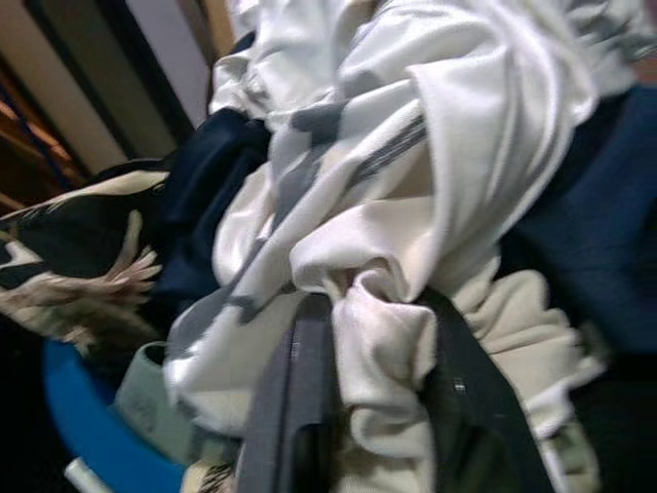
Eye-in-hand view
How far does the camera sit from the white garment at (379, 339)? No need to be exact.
0.07 meters
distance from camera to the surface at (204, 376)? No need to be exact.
0.10 meters
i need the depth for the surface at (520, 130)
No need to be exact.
0.08 meters
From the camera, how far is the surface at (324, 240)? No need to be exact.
0.08 meters
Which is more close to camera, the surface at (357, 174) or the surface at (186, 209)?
the surface at (357, 174)
